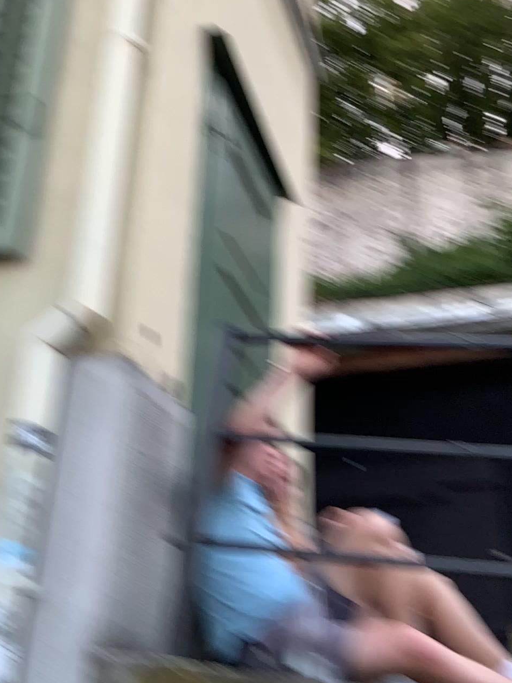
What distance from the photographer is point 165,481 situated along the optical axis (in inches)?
97.6

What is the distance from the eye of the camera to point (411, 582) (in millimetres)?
2764

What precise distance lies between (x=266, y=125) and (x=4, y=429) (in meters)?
2.22

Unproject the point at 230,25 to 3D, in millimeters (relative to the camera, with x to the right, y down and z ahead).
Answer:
(-112, -1361, 3684)

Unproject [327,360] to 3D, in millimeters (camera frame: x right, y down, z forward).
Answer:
(206, 55, 2536)

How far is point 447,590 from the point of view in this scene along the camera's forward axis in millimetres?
2971

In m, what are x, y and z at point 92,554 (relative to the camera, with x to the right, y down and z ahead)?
(-0.41, 0.53, 2.14)

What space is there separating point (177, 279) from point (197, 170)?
52cm

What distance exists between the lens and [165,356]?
2.60 meters

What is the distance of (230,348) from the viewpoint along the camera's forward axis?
257 cm

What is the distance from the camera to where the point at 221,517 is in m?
2.60

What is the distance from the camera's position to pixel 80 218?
2657mm

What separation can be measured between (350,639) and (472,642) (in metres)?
0.78

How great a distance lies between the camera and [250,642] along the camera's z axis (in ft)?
8.06

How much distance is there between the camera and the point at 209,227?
10.3 feet
